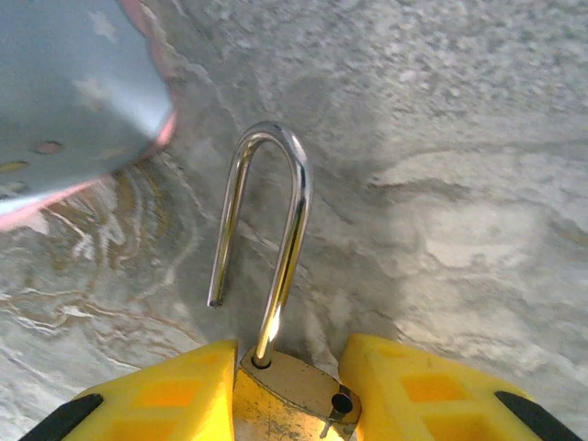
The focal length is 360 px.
sensor-to-padlock at pixel (286, 396) distance - 79mm
the point at (343, 278) distance to camera - 89mm
the point at (343, 278) / the padlock at pixel (286, 396) distance - 30mm
straight-line distance the point at (35, 244) to the point at (201, 181) - 64mm
true distance the point at (407, 374) to the point at (381, 290) - 21mm
distance from camera to the point at (407, 374) - 71mm
the point at (247, 53) z distance from camera - 85mm
